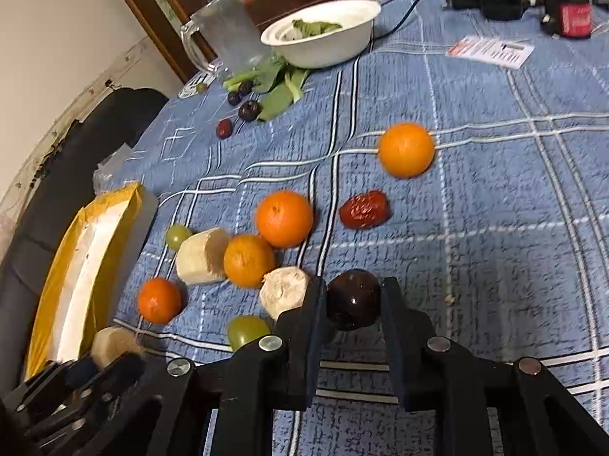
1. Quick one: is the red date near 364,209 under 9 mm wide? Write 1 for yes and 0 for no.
0
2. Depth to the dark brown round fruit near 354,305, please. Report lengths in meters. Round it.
0.11
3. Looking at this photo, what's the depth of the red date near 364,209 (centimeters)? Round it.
17
